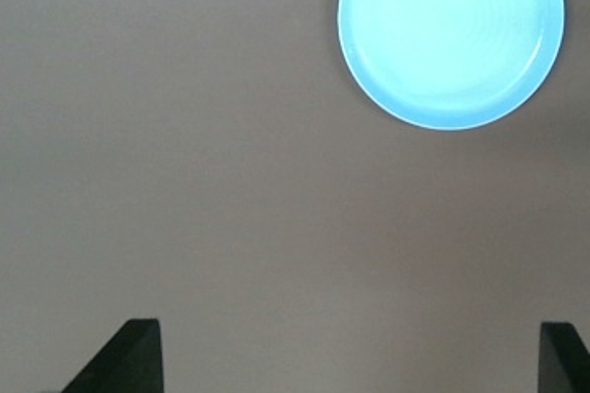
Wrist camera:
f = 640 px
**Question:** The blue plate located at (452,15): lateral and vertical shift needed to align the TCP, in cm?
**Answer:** 6.1 cm right / 11.3 cm up

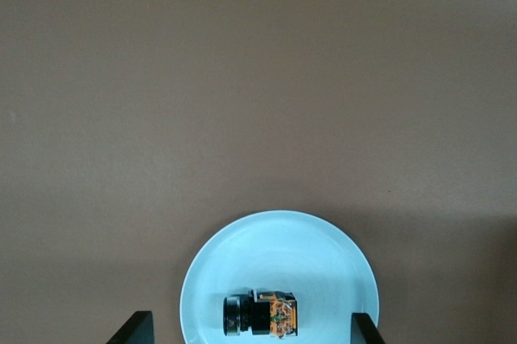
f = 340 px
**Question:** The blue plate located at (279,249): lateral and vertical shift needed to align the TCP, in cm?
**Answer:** 1.6 cm right / 0.5 cm up

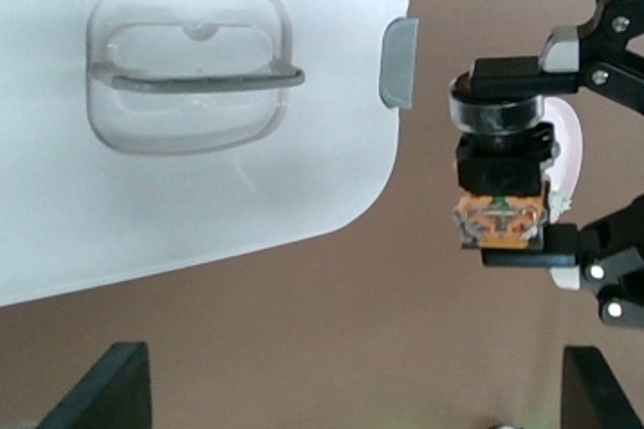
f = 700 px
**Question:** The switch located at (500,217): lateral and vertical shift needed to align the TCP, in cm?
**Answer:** 5.1 cm right / 1.3 cm up

